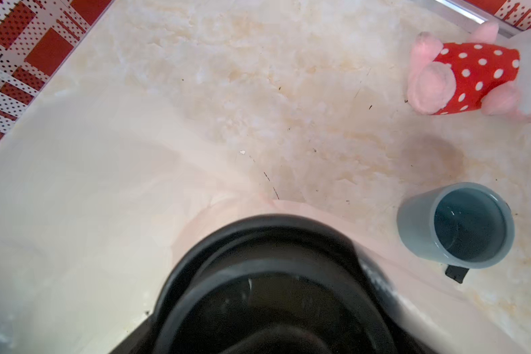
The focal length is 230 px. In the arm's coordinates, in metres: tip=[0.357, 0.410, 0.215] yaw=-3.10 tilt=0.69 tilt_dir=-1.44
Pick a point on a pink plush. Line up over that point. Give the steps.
Pink plush: pixel (527, 80)
Spot straight below the gripper: (283, 277)
Error right in the picture ≈ 0.252 m
Error up in the picture ≈ 0.192 m
Picture right, in the arm's axes = (cos(yaw), sin(yaw)) = (cos(-3.10), sin(-3.10)) = (-0.999, -0.042)
Picture up, in the arm's axes = (-sin(yaw), cos(yaw)) = (0.042, -0.999)
Move = error right × picture right + error up × picture up = 0.252 × (-0.999, -0.042) + 0.192 × (0.042, -0.999) = (-0.244, -0.202) m
New position = tip + move = (0.357, 0.410) + (-0.244, -0.202) = (0.113, 0.208) m
Distance to move = √((-0.244)² + (-0.202)²) = 0.317 m
Already lined up (within 0.02 m)? 0.317 ≥ 0.02, so no
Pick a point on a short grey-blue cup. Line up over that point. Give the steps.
Short grey-blue cup: pixel (456, 227)
Spot straight below the gripper: (283, 277)
Error right in the picture ≈ 0.207 m
Error up in the picture ≈ 0.059 m
Picture right, in the arm's axes = (cos(yaw), sin(yaw)) = (cos(-3.10), sin(-3.10)) = (-0.999, -0.042)
Picture up, in the arm's axes = (-sin(yaw), cos(yaw)) = (0.042, -0.999)
Move = error right × picture right + error up × picture up = 0.207 × (-0.999, -0.042) + 0.059 × (0.042, -0.999) = (-0.204, -0.068) m
New position = tip + move = (0.357, 0.410) + (-0.204, -0.068) = (0.153, 0.342) m
Distance to move = √((-0.204)² + (-0.068)²) = 0.215 m
Already lined up (within 0.02 m)? 0.215 ≥ 0.02, so no
